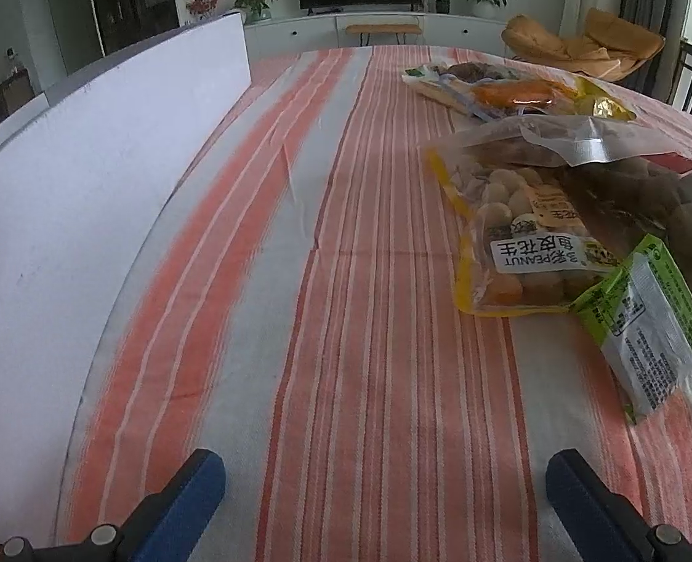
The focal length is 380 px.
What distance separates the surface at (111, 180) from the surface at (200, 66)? About 7.2 in.
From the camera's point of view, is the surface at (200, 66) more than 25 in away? No.
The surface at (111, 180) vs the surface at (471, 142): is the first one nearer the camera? Yes.
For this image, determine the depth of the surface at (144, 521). About 2.5 in.
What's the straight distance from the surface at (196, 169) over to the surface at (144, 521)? About 10.1 in.
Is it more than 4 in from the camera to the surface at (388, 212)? Yes.
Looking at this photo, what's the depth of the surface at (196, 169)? About 10.6 in.
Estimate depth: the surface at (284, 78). About 17.3 in.
